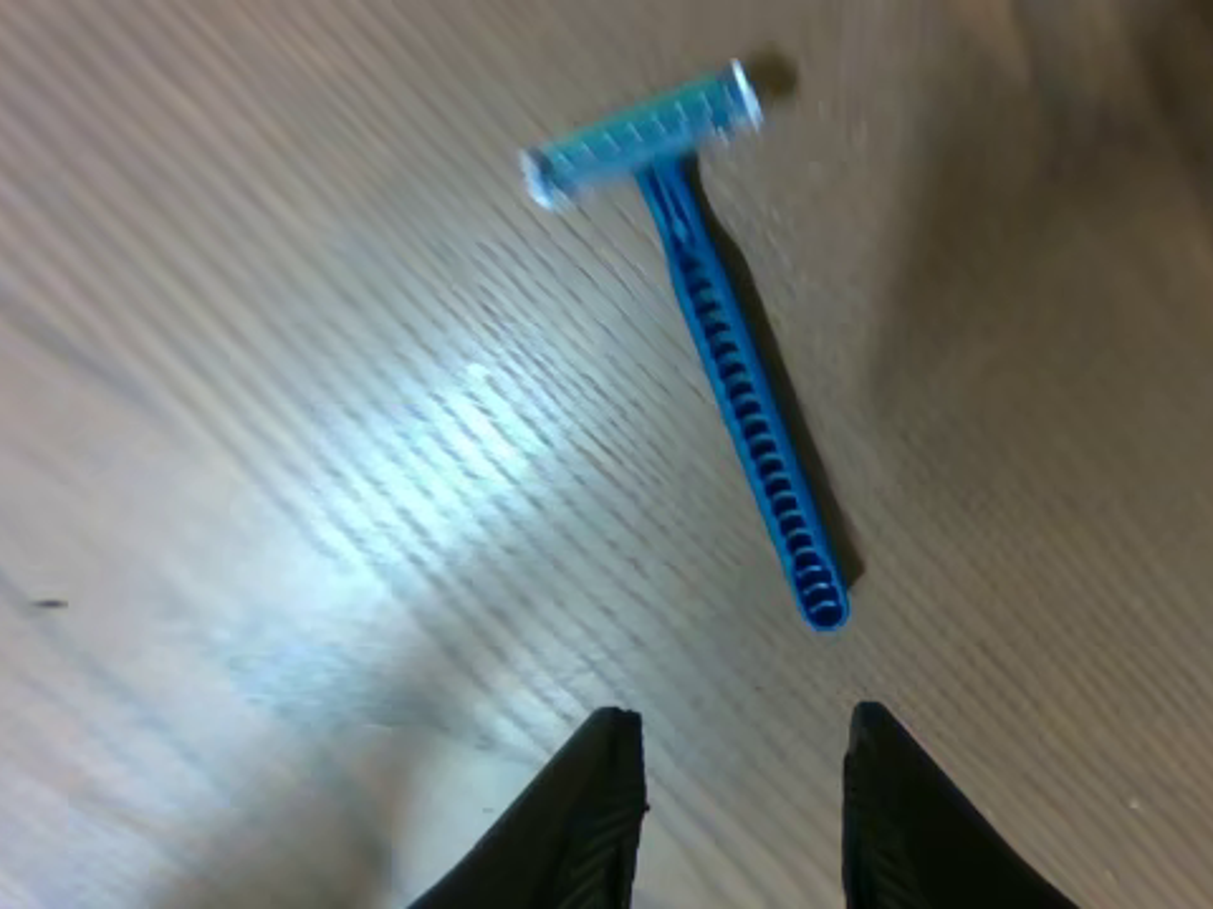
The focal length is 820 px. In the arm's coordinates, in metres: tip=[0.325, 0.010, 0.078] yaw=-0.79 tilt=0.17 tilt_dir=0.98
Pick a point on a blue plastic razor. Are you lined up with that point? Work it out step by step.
Blue plastic razor: pixel (640, 147)
Where the gripper would land: (731, 489)
Offset right in the image ≈ -0.018 m
Offset up in the image ≈ 0.071 m
Image right, in the arm's axes = (cos(yaw), sin(yaw)) = (cos(-0.79), sin(-0.79)) = (0.704, -0.710)
Image up, in the arm's axes = (-sin(yaw), cos(yaw)) = (0.710, 0.704)
Move = offset right × image right + offset up × image up = -0.018 × (0.704, -0.710) + 0.071 × (0.710, 0.704) = (0.038, 0.063) m
Goal = tip + move = (0.325, 0.010) + (0.038, 0.063) = (0.363, 0.073) m
Length of the move = √(0.038² + 0.063²) = 0.074 m
Lined up (within 0.02 m)? 0.074 ≥ 0.02, so no
